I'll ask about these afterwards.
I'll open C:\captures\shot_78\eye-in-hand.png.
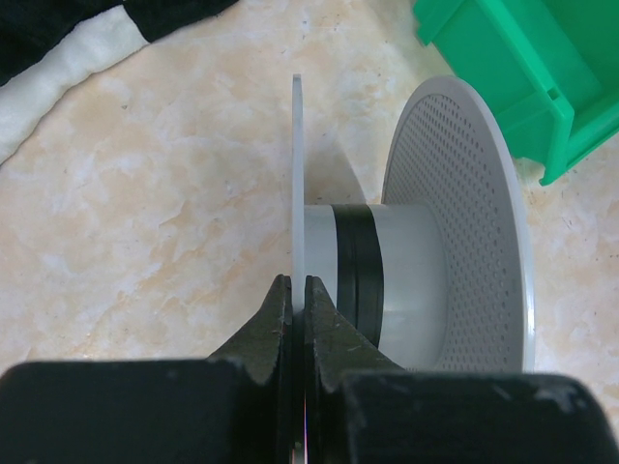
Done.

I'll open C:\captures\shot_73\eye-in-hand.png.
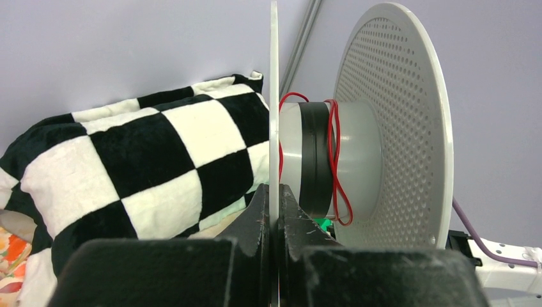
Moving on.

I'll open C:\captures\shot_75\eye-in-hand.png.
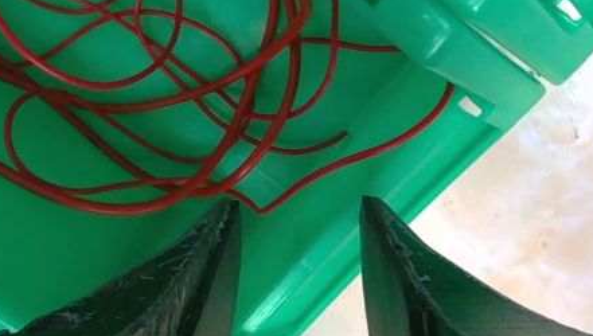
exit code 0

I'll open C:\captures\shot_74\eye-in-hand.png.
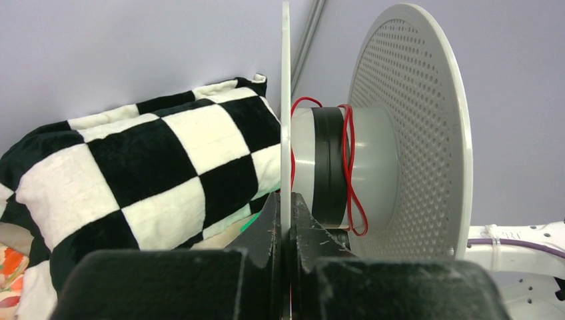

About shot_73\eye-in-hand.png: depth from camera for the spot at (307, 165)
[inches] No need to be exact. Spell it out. Eight inches
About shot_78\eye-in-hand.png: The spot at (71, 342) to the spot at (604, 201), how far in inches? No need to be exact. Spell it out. Seventeen inches
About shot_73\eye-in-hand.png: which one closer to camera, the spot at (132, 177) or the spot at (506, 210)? The spot at (132, 177)
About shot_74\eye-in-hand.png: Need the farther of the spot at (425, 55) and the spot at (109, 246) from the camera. The spot at (109, 246)
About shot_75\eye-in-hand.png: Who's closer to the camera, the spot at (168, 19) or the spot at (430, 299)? The spot at (430, 299)
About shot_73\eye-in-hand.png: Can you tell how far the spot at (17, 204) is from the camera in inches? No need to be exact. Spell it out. Twenty inches
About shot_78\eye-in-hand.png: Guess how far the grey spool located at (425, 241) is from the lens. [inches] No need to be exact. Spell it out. Seven inches
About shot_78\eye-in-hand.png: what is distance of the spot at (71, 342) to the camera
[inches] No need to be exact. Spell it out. Eleven inches
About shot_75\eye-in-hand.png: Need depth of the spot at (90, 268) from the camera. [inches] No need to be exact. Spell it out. Six inches
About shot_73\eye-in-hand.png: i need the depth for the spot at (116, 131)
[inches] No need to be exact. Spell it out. Twenty-one inches
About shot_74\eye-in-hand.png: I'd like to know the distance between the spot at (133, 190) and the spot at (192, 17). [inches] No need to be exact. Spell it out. Sixteen inches
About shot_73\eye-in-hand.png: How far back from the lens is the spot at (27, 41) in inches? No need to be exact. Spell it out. Eighteen inches
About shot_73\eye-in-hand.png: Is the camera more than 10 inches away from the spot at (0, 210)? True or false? True
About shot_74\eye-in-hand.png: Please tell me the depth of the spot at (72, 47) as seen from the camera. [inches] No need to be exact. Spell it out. Twenty inches
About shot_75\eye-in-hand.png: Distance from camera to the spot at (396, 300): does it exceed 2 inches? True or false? True
